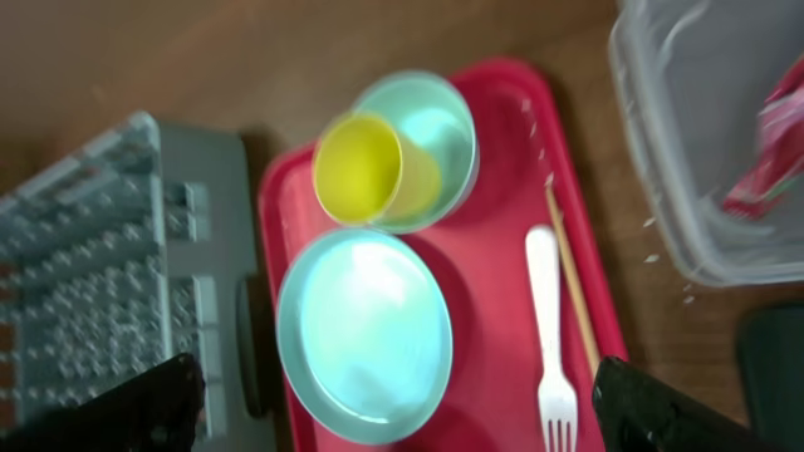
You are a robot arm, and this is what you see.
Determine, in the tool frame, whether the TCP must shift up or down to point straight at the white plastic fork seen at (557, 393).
down

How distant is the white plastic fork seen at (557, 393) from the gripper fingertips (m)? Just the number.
0.231

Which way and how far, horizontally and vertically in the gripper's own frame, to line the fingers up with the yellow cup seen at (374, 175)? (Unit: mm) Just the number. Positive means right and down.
(-20, 25)

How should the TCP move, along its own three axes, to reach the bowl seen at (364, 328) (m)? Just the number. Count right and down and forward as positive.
(-0.032, 0.167, 0.225)

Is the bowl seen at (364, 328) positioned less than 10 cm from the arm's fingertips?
No

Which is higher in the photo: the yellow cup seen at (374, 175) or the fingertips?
The yellow cup seen at (374, 175)

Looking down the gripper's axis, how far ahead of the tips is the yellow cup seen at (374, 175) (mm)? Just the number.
232

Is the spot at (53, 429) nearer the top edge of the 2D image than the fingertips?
No

